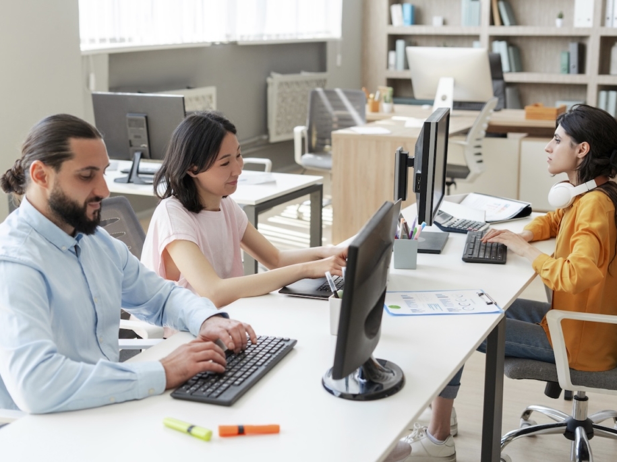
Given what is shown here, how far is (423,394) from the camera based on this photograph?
4.49 ft

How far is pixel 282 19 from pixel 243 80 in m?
0.71

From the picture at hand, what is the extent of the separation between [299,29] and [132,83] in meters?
2.34

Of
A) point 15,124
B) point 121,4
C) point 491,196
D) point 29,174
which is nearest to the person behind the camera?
point 29,174

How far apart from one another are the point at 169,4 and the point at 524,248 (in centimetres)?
372

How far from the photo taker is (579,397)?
225 cm

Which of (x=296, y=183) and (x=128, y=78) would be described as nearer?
(x=296, y=183)

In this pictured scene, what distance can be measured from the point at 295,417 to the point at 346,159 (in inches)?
138

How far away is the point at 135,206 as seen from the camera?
5.19m

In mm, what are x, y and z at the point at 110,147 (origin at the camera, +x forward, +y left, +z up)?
(3612, 953, 404)

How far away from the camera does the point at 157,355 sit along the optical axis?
5.03ft

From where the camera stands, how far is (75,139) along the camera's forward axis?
142cm

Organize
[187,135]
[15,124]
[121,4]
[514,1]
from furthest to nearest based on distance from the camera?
[514,1], [121,4], [15,124], [187,135]

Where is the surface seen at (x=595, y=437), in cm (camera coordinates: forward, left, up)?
(245, -93, -67)

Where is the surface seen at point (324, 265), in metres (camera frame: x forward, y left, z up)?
(2.01, -0.04, -0.09)

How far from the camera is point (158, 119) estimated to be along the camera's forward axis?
11.2 feet

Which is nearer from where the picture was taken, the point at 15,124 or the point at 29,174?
the point at 29,174

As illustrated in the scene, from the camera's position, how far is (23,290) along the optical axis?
1.29m

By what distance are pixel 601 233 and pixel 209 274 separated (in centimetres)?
105

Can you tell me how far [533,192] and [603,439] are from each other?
321 cm

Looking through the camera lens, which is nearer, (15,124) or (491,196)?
(491,196)

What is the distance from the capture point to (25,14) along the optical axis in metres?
3.73

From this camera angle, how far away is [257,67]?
6.53m
